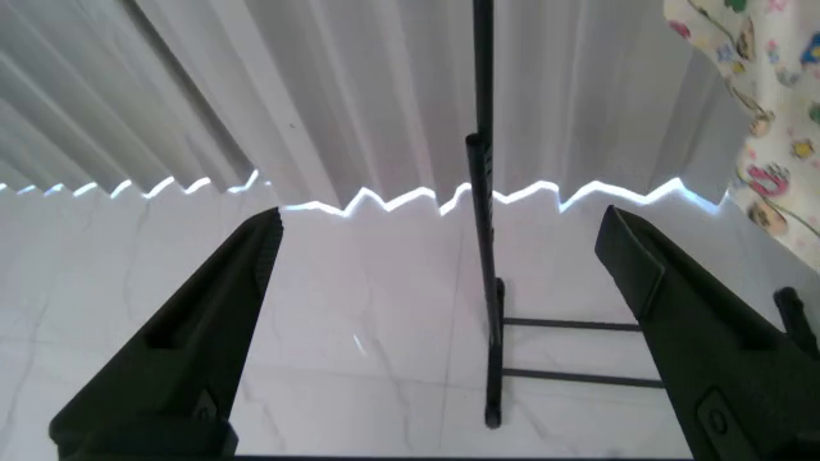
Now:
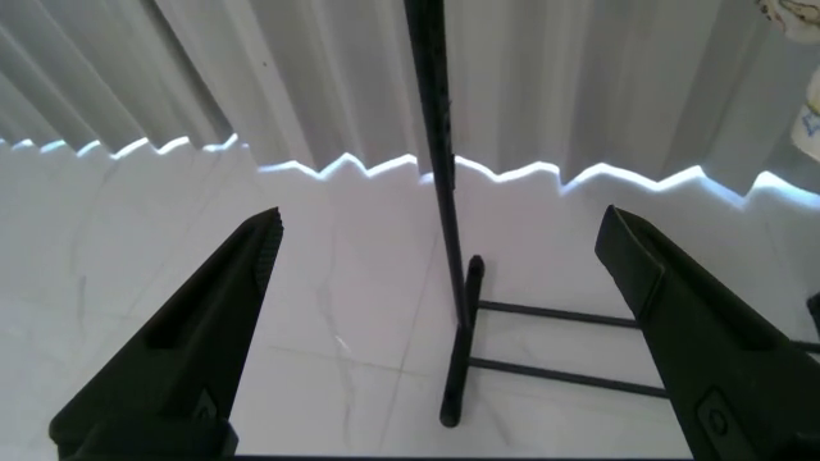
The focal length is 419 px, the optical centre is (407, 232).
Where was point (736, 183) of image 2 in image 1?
[710, 193]
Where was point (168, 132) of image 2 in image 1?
[192, 174]
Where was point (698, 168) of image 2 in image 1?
[678, 180]
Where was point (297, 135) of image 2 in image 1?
[319, 173]
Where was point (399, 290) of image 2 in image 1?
[432, 312]
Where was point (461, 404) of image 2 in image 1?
[501, 408]
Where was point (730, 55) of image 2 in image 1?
[701, 93]
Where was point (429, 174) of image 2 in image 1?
[444, 202]
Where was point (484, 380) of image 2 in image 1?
[518, 386]
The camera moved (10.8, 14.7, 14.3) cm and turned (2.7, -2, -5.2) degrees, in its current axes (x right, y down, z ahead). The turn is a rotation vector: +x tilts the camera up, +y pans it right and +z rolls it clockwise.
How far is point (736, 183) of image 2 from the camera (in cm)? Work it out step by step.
Match in image 1: (710, 193)
Lens distortion: small
Without the rotation = (710, 193) rotated by (-2.7, 2, 5.2) degrees = (734, 241)
Disparity in y = 241 − 183 = 58 px
Pixels from centre = 241 − 232 = 9 px
Depth = (focal length × move down − pixels from centre × move ahead) ÷ disparity = (419 × 14.7 − 9 × 14.3) ÷ 58 = (6159.3 − 128.7) ÷ 58 = 6030.6 ÷ 58 = 104.0 cm
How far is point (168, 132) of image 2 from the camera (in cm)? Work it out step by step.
Match in image 1: (192, 174)
Lens distortion: small
Without the rotation = (192, 174) rotated by (-2.7, 2, 5.2) degrees = (217, 177)
Disparity in x = 217 − 168 = 49 px
Pixels from centre = 217 − 407 = -190 px
Depth = (focal length × move right − pixels from centre × move ahead) ÷ disparity = (419 × 10.8 − (-190) × 14.3) ÷ 49 = (4525.2 − (-2717)) ÷ 49 = 7242.2 ÷ 49 = 147.8 cm
